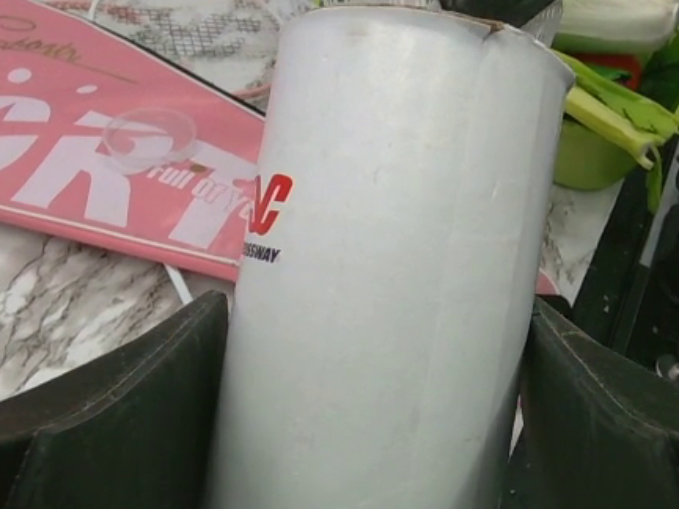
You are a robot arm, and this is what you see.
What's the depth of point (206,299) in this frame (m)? 0.147 m
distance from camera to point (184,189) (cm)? 44.7 cm
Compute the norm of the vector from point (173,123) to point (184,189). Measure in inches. 3.0 in
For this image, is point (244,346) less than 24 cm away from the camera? Yep
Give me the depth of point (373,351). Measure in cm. 10.5 cm
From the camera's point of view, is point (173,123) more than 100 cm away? Nope
